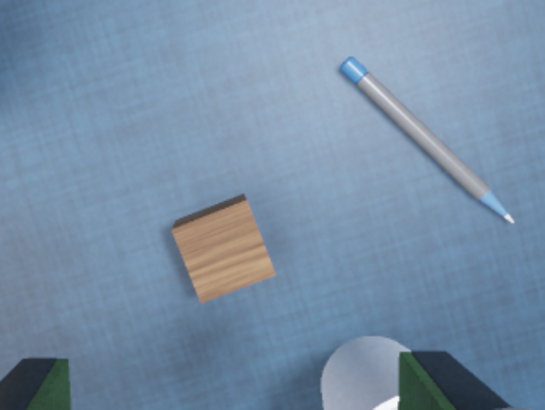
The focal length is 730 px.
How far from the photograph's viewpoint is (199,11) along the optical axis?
33.7 centimetres

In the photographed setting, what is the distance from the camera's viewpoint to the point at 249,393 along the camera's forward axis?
1.170ft

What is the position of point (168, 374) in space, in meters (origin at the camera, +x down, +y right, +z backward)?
(0.083, -0.051, -0.353)

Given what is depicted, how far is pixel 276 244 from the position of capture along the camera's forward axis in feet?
1.150

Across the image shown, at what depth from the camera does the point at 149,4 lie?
13.20 inches

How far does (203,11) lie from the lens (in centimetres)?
33.7

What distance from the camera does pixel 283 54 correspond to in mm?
342

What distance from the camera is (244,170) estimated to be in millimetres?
346

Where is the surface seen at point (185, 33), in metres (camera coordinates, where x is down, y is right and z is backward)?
(-0.079, -0.040, -0.338)

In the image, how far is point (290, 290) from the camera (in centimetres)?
35.3

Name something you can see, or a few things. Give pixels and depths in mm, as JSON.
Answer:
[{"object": "pen", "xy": [420, 134], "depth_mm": 342}, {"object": "cube", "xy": [221, 247], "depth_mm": 314}]
